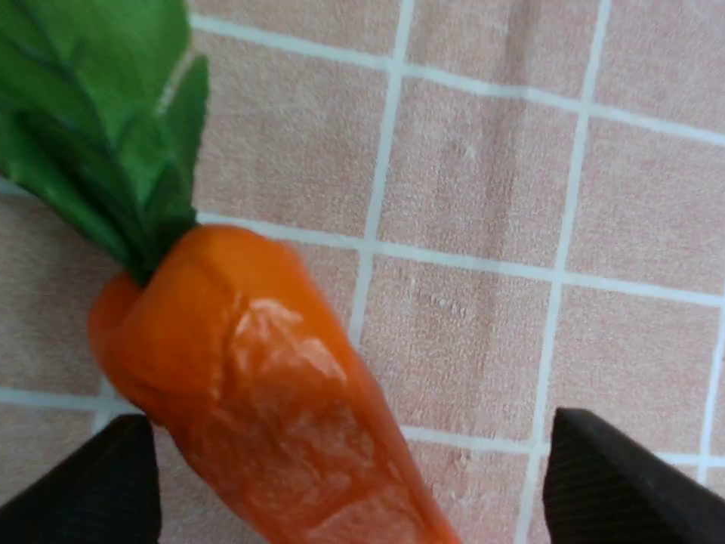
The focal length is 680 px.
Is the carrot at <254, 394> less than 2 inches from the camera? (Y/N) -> N.
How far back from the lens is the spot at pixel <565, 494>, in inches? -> 4.4 inches.
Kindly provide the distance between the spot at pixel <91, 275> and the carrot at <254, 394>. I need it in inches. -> 2.6 inches.
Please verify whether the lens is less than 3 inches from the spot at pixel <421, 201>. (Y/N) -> N.
